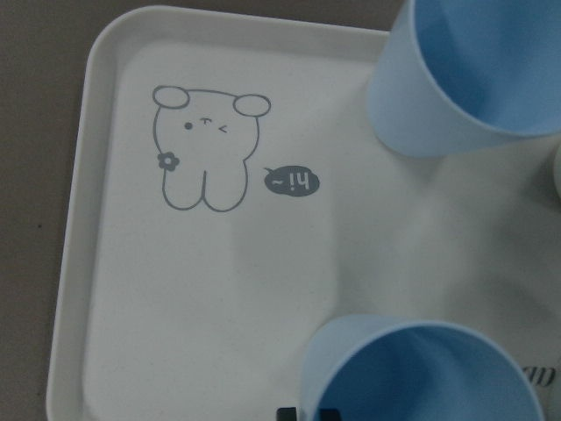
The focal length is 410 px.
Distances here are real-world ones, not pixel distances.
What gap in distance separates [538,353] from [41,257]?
0.256 m

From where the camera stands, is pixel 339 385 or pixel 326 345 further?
pixel 339 385

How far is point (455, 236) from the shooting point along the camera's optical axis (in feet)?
0.703

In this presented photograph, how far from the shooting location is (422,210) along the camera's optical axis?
21.4 cm

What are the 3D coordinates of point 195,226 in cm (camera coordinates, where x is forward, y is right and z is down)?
(20.3, -4.3, 0.7)

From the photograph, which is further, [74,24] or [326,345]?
[74,24]

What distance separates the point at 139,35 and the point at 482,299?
0.222m

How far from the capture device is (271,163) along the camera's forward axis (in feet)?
0.685

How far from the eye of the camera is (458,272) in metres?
0.213

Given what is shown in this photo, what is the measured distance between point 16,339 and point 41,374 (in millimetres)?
20

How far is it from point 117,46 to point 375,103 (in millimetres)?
130

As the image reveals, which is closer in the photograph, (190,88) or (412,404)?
(412,404)

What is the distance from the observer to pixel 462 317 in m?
0.211

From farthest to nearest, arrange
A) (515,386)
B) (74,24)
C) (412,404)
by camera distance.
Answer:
1. (74,24)
2. (412,404)
3. (515,386)

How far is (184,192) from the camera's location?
20.3cm

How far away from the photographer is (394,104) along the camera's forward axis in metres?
0.171

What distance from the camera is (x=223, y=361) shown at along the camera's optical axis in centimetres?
19.8

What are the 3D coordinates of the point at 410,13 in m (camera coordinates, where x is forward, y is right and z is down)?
(0.137, 0.044, -0.067)

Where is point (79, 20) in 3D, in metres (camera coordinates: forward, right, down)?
(0.208, -0.103, -0.099)

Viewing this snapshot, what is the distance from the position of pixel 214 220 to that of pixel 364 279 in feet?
0.268

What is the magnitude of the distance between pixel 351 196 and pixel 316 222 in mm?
23

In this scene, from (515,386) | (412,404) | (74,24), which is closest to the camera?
(515,386)

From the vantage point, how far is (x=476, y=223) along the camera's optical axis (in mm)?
216
